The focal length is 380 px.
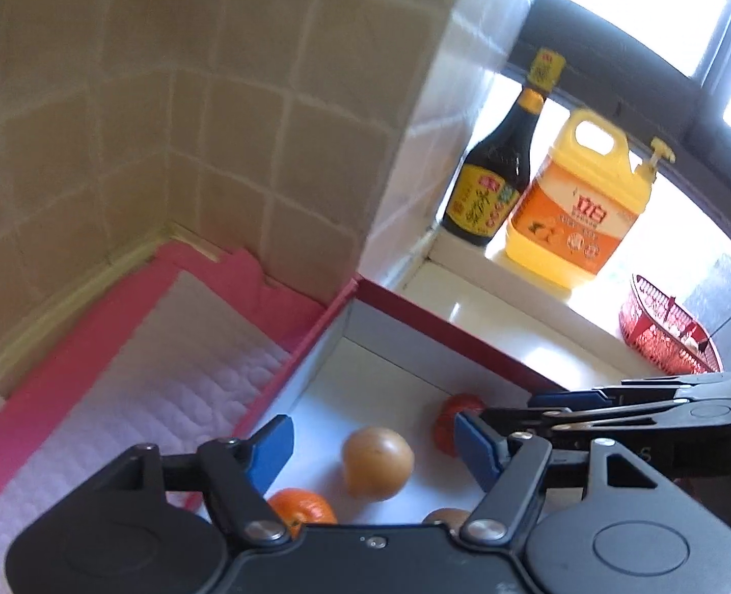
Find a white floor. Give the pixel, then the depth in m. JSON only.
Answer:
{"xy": [362, 380], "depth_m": 0.261}

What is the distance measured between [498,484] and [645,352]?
0.478 m

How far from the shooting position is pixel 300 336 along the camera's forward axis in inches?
10.50

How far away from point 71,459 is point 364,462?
7.28 inches

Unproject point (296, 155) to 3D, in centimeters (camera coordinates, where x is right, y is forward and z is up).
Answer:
(-4.4, 22.6, 9.1)

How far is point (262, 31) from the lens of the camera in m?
0.187

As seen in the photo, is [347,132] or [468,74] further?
[468,74]

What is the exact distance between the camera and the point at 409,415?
0.824ft

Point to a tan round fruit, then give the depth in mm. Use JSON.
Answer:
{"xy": [376, 463], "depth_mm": 172}

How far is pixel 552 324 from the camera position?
1.507 feet

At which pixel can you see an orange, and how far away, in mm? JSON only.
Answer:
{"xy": [301, 511], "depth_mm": 170}

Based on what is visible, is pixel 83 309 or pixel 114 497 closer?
pixel 114 497

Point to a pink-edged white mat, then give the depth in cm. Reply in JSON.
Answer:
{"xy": [143, 380], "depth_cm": 21.9}

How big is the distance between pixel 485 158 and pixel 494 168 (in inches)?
0.62

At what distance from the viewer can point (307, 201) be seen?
24.2 centimetres

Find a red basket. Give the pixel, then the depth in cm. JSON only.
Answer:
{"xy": [663, 329], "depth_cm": 35.9}

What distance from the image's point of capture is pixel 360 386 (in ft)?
0.845

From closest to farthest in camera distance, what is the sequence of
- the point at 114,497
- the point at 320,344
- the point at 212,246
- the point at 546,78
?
the point at 114,497
the point at 320,344
the point at 212,246
the point at 546,78

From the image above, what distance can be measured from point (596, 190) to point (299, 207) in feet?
1.097

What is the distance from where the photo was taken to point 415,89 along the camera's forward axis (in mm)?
176

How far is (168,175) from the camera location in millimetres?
283

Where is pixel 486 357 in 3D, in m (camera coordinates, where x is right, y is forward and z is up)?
(0.077, 0.230, -0.038)

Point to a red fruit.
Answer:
(447, 421)
